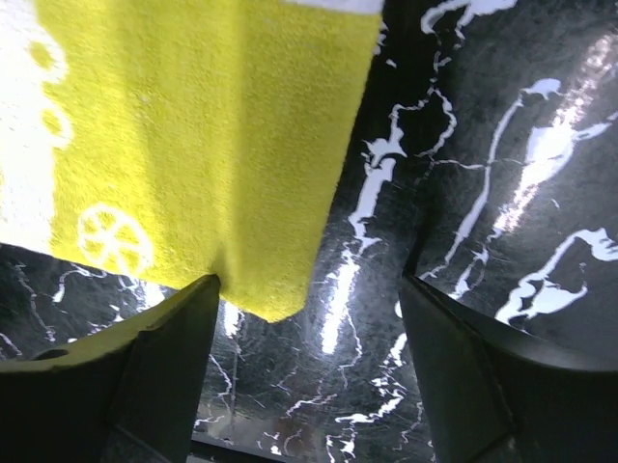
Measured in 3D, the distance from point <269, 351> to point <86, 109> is 136 mm.
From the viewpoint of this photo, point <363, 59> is 100 mm away.
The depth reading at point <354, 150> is 121 mm.
